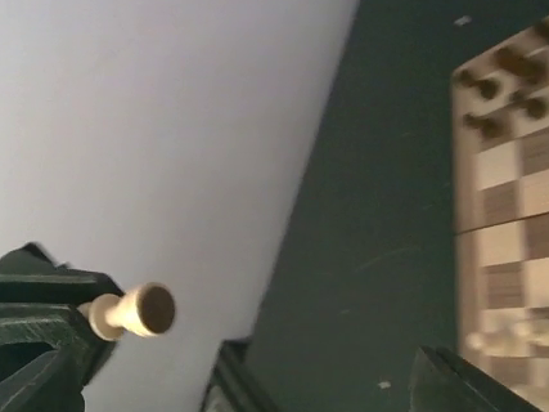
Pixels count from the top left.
In this picture, how far from the camera is the spot at x=460, y=372? -> Roughly 8.1 cm.
the depth at the spot at x=341, y=67? -> 64.4 cm, roughly.
Q: distance between the spot at x=145, y=376 and the spot at x=446, y=234? -> It comes to 47.8 cm.
What's the distance to the spot at x=145, y=376 from the camera position? -> Depth: 70.3 cm.
how far between the spot at x=212, y=249 and the spot at x=460, y=372 -> Close to 63.6 cm.
Range to the spot at x=212, y=249? -> Depth: 70.5 cm.
Length of the straight line joining the spot at x=18, y=408 and the spot at x=341, y=67? -> Around 62.2 cm, point to point.
What's the range from the camera to the spot at x=336, y=146? -> I'd say 61.1 cm.
